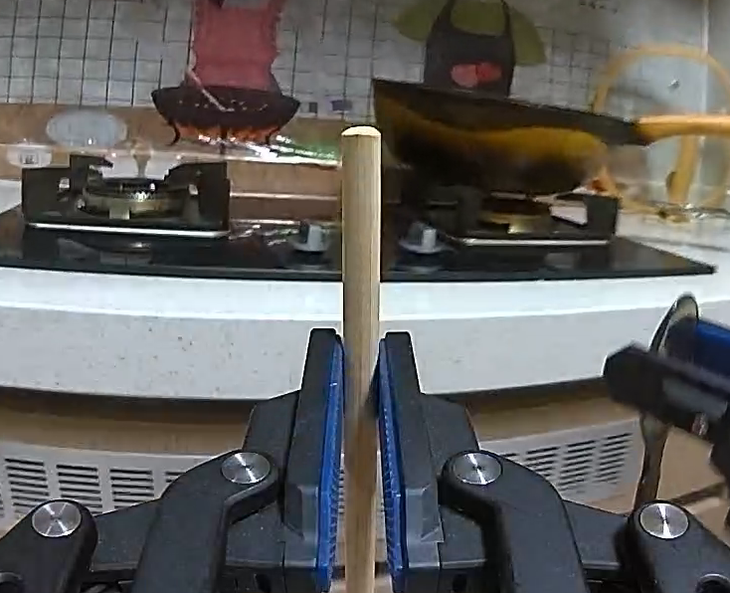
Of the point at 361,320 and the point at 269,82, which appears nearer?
the point at 361,320

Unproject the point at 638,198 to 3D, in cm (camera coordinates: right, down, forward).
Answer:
(49.7, -16.2, 102.2)

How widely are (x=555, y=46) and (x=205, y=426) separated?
866mm

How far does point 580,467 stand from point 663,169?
75.1cm

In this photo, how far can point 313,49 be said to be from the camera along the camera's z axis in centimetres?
85.3

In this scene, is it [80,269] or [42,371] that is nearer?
[42,371]

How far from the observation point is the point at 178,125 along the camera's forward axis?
0.84 metres

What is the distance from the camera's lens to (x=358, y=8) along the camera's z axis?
850 mm

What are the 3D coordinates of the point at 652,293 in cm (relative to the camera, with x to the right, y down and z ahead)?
(22.8, 0.5, 45.0)

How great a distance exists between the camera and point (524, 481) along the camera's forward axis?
81 mm

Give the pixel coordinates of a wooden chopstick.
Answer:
(360, 269)

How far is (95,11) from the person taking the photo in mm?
758

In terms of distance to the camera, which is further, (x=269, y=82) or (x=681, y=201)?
(x=681, y=201)

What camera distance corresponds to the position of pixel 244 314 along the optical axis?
1.120ft

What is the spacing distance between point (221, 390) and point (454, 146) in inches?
14.50

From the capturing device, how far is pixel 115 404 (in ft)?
1.18

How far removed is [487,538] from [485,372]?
1.053 ft

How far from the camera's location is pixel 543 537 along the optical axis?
70 mm
